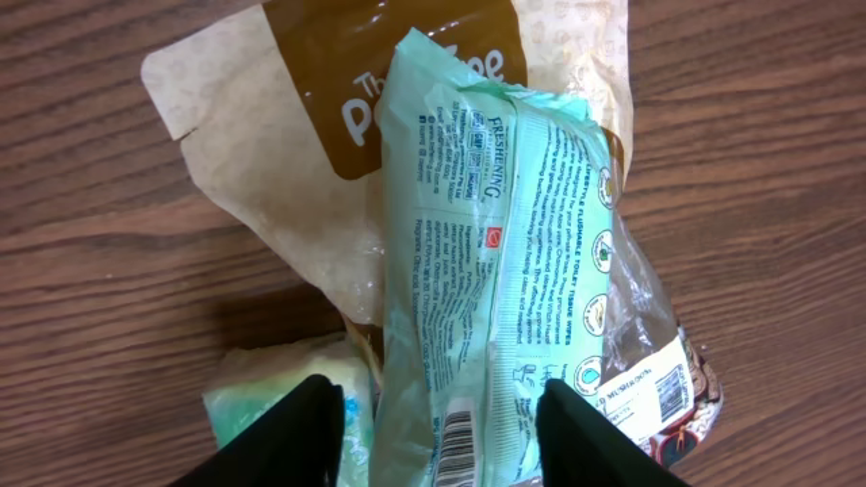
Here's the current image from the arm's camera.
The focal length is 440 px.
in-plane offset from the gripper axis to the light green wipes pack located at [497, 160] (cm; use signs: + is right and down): [1.6, -4.3]
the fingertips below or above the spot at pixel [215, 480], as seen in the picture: above
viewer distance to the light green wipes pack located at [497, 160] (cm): 10.8
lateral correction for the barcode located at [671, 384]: right
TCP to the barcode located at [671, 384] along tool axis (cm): 5.4
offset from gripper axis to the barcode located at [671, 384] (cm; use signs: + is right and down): [9.0, 4.8]
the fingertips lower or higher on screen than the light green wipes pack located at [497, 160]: lower
